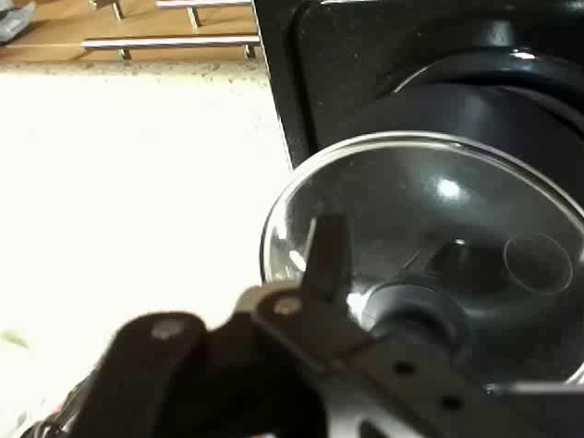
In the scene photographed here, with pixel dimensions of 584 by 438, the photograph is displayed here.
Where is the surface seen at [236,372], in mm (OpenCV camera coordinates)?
(-9, 25, 115)

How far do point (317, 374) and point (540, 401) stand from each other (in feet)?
0.104

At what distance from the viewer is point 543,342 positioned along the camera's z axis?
341mm

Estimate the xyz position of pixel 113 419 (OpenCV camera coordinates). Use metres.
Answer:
(-0.022, 0.026, 0.095)

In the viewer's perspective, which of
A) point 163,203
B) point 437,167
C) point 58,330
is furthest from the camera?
point 58,330

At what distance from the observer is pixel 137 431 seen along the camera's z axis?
0.092 metres

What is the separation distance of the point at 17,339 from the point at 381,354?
77.8 centimetres

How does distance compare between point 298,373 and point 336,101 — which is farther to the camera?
point 336,101

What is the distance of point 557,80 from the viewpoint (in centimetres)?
34.7

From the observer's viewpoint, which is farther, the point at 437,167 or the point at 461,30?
the point at 461,30

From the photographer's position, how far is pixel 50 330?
0.770 metres

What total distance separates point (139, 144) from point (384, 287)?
0.313m

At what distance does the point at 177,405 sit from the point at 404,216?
0.256 metres

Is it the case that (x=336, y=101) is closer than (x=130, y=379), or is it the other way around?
(x=130, y=379)

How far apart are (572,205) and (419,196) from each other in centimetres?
7.7

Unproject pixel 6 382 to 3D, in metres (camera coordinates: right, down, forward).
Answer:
(-0.295, 0.171, 0.796)

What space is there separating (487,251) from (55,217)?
45.6cm

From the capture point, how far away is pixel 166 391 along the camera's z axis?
9.9 centimetres

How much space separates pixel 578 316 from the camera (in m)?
0.324

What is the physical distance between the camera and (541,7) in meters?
0.336

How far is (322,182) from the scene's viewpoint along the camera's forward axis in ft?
1.133

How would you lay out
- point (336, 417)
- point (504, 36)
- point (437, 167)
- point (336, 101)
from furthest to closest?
point (336, 101) > point (504, 36) > point (437, 167) > point (336, 417)

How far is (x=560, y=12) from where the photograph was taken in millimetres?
333
